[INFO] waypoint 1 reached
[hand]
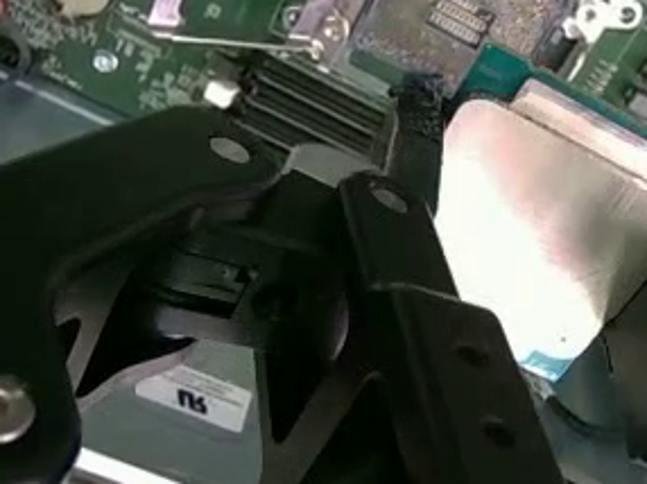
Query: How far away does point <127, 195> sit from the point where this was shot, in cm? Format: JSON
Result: {"estimate_cm": 9.3}
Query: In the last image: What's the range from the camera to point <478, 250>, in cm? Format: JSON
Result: {"estimate_cm": 15.0}
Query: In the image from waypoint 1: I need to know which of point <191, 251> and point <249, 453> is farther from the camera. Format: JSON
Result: {"estimate": "point <249, 453>"}
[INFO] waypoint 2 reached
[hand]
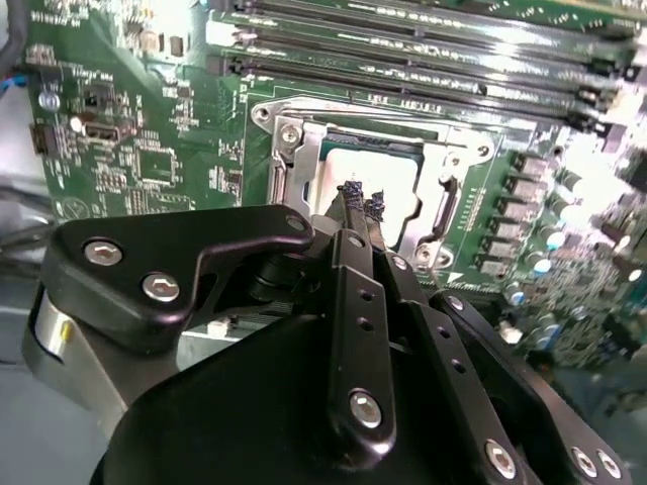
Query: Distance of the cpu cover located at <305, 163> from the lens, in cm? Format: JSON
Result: {"estimate_cm": 16.8}
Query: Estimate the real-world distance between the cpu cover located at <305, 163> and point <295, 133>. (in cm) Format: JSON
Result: {"estimate_cm": 1.3}
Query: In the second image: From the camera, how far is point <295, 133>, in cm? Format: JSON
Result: {"estimate_cm": 16.3}
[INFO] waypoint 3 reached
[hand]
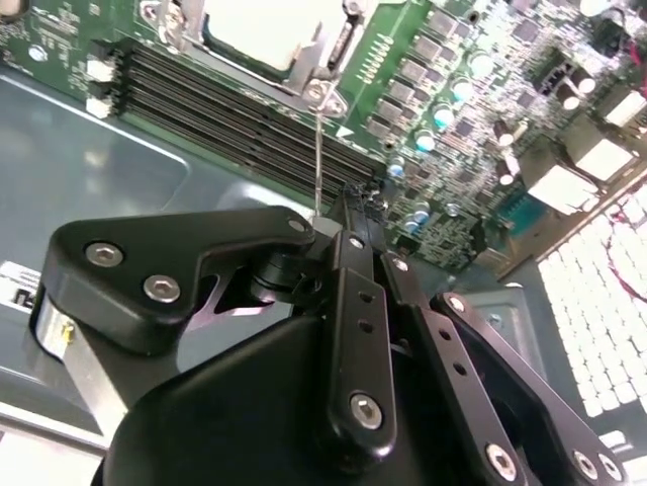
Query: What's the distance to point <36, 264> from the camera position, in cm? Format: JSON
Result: {"estimate_cm": 15.1}
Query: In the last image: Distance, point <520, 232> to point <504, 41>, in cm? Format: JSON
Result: {"estimate_cm": 9.5}
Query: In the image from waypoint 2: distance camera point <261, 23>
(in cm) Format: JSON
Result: {"estimate_cm": 14.4}
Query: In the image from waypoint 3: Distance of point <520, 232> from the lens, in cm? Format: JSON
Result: {"estimate_cm": 21.1}
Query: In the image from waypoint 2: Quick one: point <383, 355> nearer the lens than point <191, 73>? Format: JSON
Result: {"estimate": true}
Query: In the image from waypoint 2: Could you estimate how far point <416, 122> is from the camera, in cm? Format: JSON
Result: {"estimate_cm": 16.3}
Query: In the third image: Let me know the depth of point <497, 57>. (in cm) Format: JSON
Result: {"estimate_cm": 16.8}
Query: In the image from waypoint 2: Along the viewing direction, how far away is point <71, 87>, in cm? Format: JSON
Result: {"estimate_cm": 16.1}
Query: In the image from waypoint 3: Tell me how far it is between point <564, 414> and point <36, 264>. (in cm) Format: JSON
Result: {"estimate_cm": 17.7}
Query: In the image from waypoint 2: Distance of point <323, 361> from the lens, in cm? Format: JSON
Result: {"estimate_cm": 7.3}
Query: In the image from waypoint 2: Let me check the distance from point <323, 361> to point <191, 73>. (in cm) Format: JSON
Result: {"estimate_cm": 13.3}
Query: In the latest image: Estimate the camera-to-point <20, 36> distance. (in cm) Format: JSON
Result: {"estimate_cm": 19.6}
